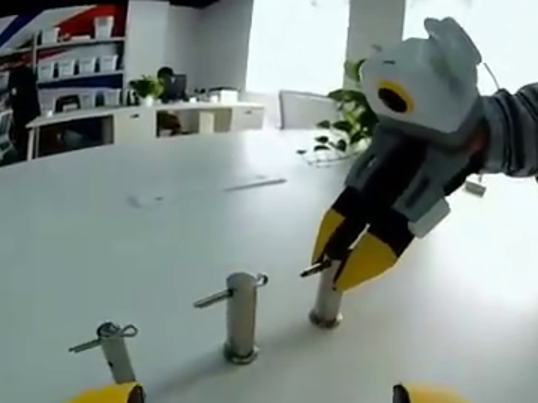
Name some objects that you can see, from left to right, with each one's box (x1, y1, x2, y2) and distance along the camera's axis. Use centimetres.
white desk: [27, 102, 264, 160], 246.9 cm
white storage bin: [55, 58, 76, 78], 358.2 cm
white storage bin: [94, 16, 114, 39], 366.7 cm
white storage bin: [99, 54, 118, 72], 395.5 cm
white storage bin: [102, 88, 121, 108], 417.7 cm
white cabinet: [105, 106, 156, 144], 250.0 cm
green potted plant: [129, 75, 163, 106], 283.7 cm
white office chair: [279, 90, 340, 129], 168.0 cm
green potted plant: [313, 60, 378, 157], 78.9 cm

